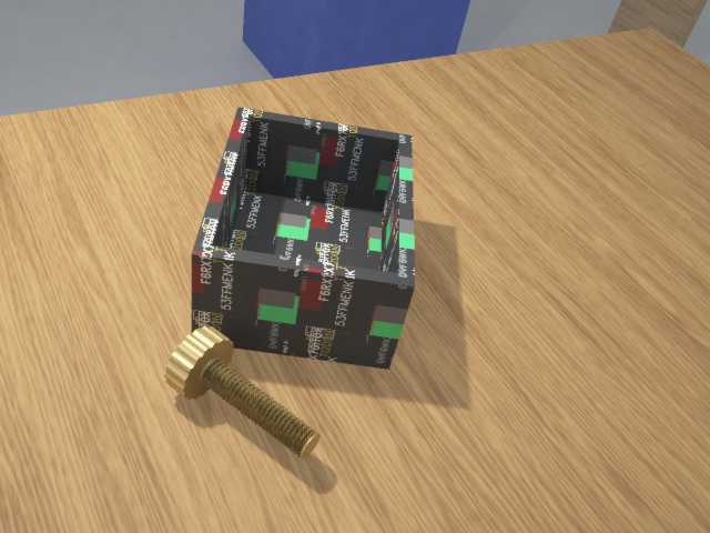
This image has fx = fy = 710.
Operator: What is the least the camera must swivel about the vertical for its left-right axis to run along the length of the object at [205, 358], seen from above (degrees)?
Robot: approx. 36 degrees
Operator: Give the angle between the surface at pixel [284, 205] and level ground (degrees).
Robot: approx. 0 degrees
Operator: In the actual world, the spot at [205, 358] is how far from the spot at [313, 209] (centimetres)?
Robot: approx. 17.0 centimeters
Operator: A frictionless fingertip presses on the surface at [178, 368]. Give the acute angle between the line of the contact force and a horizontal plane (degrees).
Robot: approx. 31 degrees
